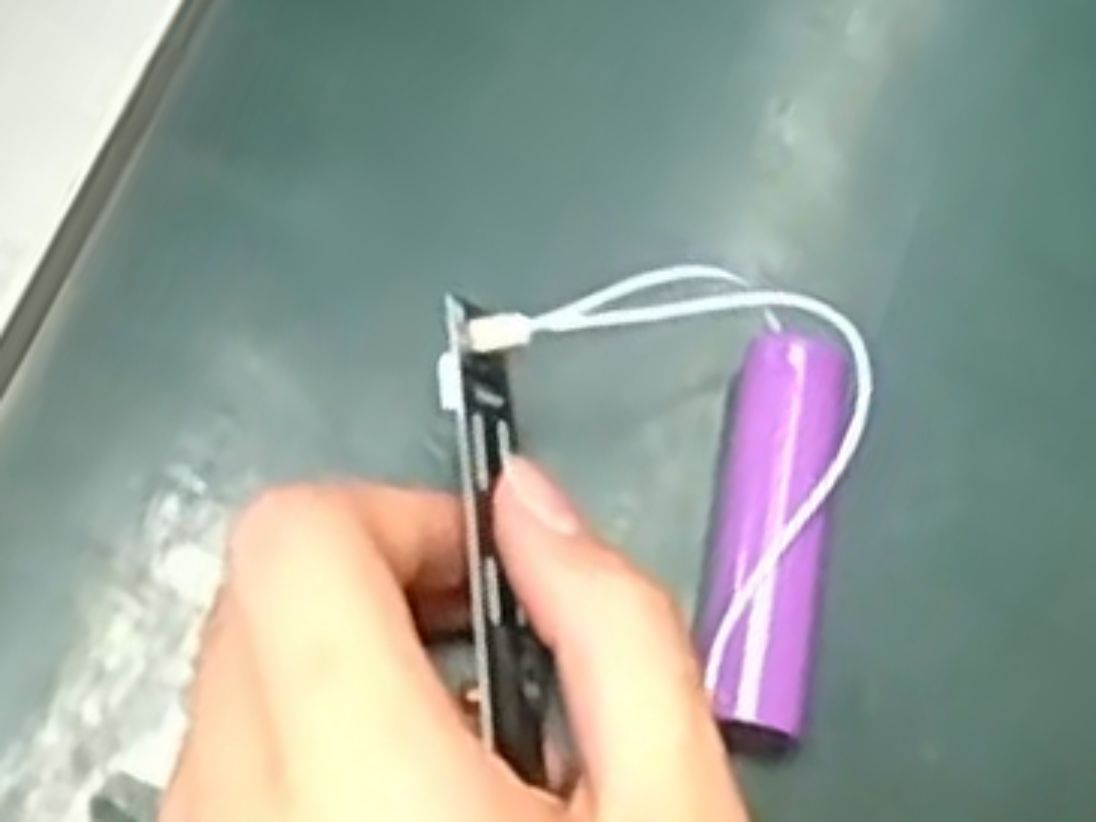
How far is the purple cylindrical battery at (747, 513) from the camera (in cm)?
32.2
